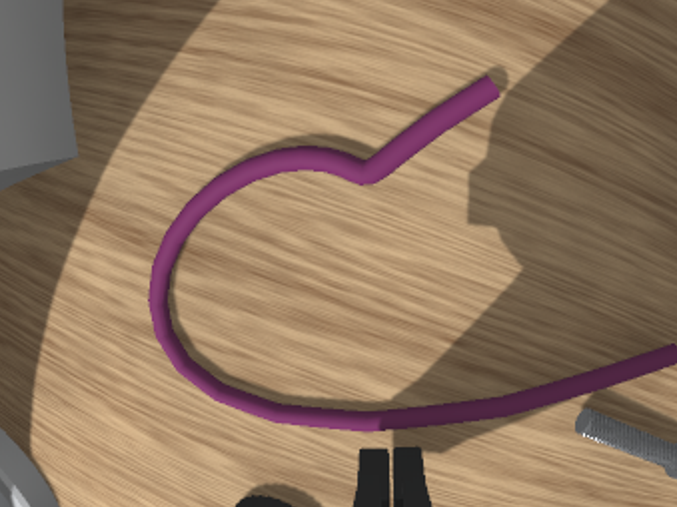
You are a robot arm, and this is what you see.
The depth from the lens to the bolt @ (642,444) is 3.8 inches.
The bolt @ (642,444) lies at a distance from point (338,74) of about 5.0 inches.
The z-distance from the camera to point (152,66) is 4.3 inches.
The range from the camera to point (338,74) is 3.9 inches.
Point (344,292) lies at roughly 4.5 inches from the camera.
